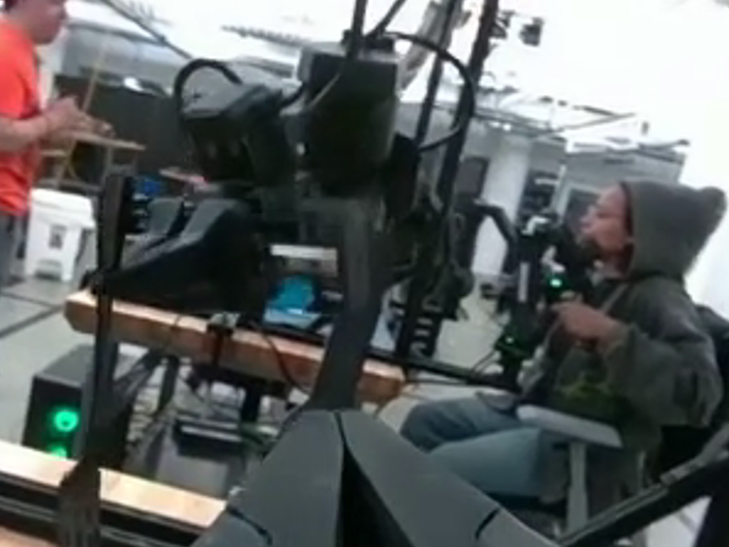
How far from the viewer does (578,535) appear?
0.727m

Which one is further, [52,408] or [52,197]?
[52,197]

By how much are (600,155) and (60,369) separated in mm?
3884

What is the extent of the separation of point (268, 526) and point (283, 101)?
0.391 metres

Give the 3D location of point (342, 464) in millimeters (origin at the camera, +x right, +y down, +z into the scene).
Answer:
(-3, 21, 86)

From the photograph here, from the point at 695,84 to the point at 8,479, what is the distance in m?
5.057

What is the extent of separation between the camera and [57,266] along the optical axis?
525.9 centimetres

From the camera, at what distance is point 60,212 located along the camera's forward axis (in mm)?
5182

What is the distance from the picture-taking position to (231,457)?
2.708 meters

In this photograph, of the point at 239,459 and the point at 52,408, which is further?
the point at 239,459

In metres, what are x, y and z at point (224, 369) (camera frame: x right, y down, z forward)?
(-0.346, 0.235, 1.916)

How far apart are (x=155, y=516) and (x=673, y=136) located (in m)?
4.909

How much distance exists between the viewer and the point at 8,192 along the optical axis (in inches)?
102.30

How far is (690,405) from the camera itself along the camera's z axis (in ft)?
6.085

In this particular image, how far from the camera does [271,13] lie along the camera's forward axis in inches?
202.16

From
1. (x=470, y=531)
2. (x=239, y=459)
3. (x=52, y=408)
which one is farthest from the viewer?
(x=239, y=459)

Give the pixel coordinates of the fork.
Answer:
(87, 474)

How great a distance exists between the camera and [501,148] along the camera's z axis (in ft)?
17.120
